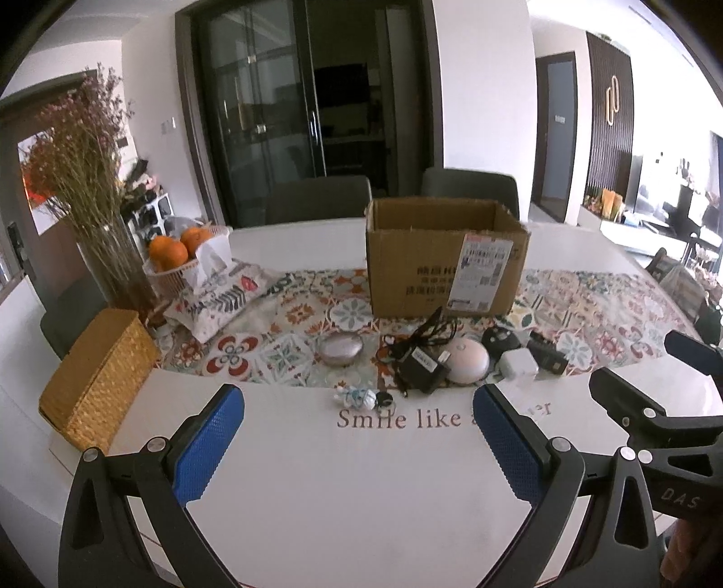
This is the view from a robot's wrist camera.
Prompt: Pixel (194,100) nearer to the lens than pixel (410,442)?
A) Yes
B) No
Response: B) No

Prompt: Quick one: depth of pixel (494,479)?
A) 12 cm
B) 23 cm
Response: B) 23 cm

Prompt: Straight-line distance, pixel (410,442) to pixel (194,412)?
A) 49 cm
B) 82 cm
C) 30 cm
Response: C) 30 cm

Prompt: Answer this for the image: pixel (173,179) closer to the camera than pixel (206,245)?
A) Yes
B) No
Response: B) No

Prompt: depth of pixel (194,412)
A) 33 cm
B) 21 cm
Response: A) 33 cm

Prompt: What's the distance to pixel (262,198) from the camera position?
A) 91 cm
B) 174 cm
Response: B) 174 cm

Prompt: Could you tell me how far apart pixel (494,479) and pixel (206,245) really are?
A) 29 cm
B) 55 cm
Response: B) 55 cm

